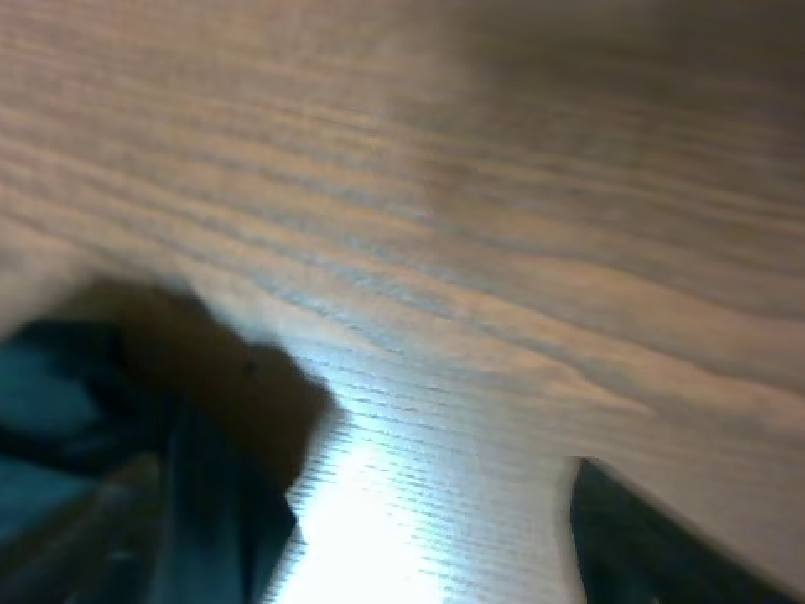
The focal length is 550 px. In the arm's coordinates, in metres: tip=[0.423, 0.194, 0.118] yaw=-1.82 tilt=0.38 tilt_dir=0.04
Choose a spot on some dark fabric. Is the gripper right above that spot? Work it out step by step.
Dark fabric: at (4, 443)
Spot straight below the gripper: (402, 365)
Error right in the image ≈ -0.132 m
Error up in the image ≈ -0.021 m
Image right, in the arm's axes = (cos(yaw), sin(yaw)) = (cos(-1.82), sin(-1.82)) = (-0.247, -0.969)
Image up, in the arm's axes = (-sin(yaw), cos(yaw)) = (0.969, -0.247)
Move = error right × image right + error up × image up = -0.132 × (-0.247, -0.969) + (-0.021) × (0.969, -0.247) = (0.012, 0.133) m
Target = tip + move = (0.423, 0.194) + (0.012, 0.133) = (0.435, 0.327) m
Distance to move = √(0.012² + 0.133²) = 0.134 m
Lined up (within 0.02 m)? 0.134 ≥ 0.02, so no
